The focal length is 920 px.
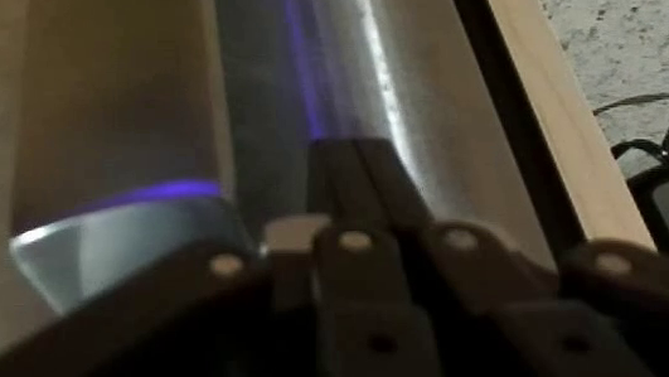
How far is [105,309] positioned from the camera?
109 mm

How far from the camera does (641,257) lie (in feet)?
0.426

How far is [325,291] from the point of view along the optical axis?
0.114 meters

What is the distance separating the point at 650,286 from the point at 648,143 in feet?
1.914

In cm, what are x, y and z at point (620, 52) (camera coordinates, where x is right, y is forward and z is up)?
(17.6, 61.0, 8.7)

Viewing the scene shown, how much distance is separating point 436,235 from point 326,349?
0.130 ft

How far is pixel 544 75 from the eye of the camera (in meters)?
0.347

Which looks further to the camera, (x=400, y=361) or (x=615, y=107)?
(x=615, y=107)

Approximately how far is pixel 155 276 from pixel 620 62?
54.6 cm

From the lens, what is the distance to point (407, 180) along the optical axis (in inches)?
6.08

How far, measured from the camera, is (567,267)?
0.131 m

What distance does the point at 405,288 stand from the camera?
12.0 cm

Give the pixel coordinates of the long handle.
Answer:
[125,62]

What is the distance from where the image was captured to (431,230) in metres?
0.137

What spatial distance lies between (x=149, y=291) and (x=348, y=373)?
0.098ft

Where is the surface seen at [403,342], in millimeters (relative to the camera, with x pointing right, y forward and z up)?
(7, 102, -16)

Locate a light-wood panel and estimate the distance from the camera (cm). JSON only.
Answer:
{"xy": [522, 35], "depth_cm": 35.9}
